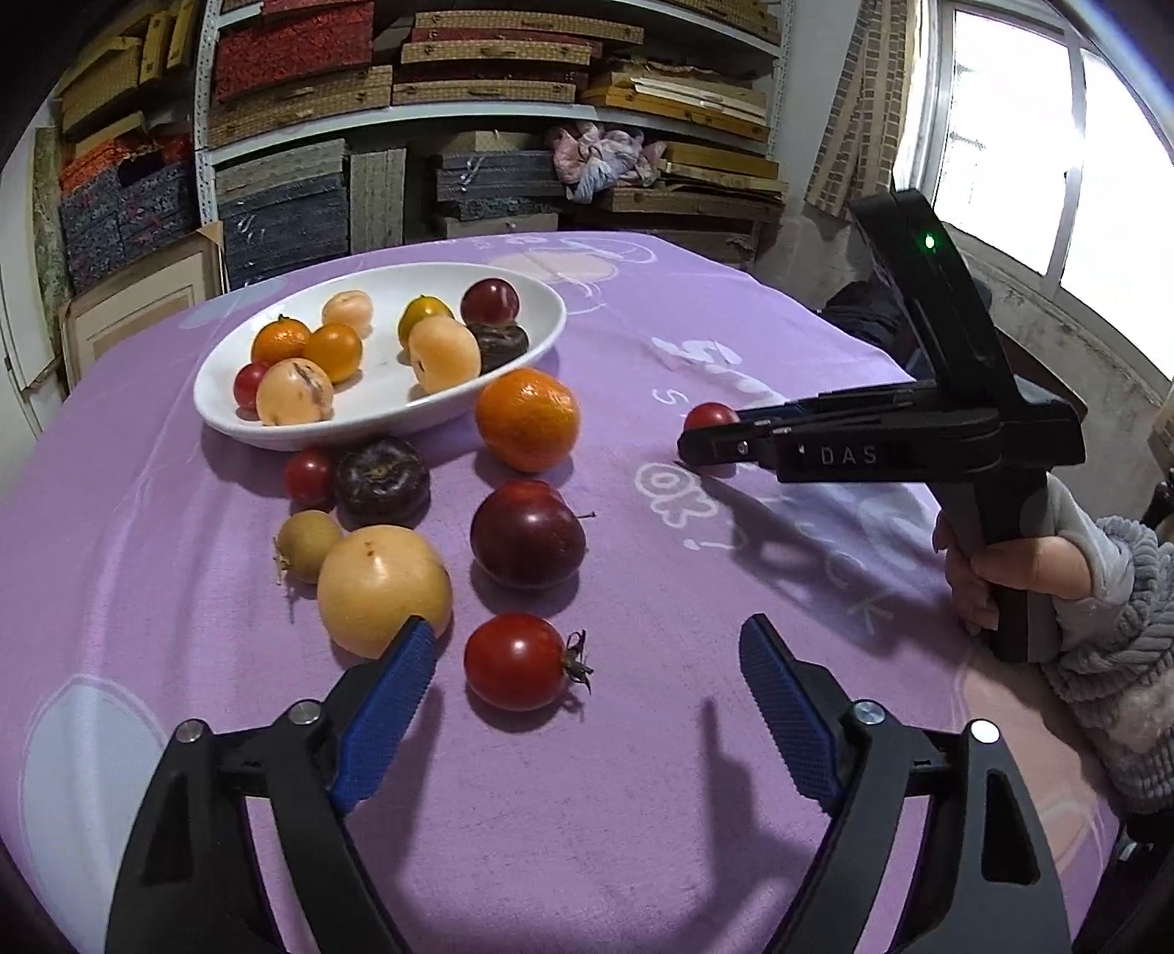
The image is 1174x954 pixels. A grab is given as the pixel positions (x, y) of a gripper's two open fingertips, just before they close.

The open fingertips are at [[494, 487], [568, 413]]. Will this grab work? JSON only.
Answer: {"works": true}

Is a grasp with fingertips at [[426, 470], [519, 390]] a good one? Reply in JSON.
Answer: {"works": false, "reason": "blocked"}

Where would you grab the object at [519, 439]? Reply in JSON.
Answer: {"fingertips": [[464, 480], [594, 420]]}

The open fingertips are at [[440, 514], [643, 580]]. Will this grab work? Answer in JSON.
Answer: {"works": true}

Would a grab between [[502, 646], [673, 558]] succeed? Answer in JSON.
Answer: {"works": false, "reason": "slips"}

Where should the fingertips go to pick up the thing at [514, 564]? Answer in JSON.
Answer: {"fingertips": [[444, 566], [608, 562]]}

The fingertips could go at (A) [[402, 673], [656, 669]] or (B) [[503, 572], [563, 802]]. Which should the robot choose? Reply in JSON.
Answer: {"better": "A", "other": "blocked"}

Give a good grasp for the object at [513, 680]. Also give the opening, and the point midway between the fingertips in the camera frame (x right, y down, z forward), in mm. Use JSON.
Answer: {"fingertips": [[404, 649], [660, 694]], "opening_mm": 85, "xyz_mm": [-20, 56, 135]}

